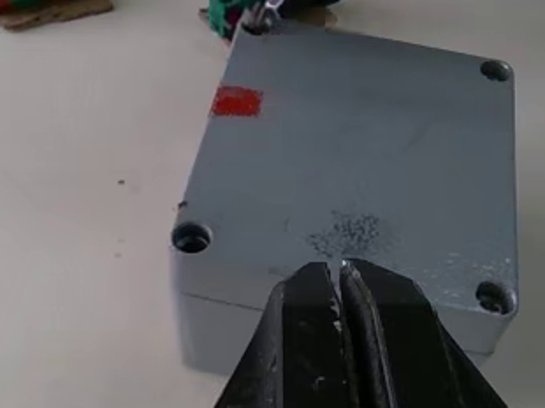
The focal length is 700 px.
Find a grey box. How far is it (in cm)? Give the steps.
Location: (348, 145)
Opposite edges: (185, 199), (514, 192)
Size in pixels = √((514 − 185)² + (199 − 192)²) = 329 px
True size ≈ 7.4 cm
Depth = focal length × true size / size in pixels = 700 × 7.4 / 329 = 15.7 cm
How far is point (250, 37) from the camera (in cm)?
17.6
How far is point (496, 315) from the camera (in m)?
0.139
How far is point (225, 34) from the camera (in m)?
0.256
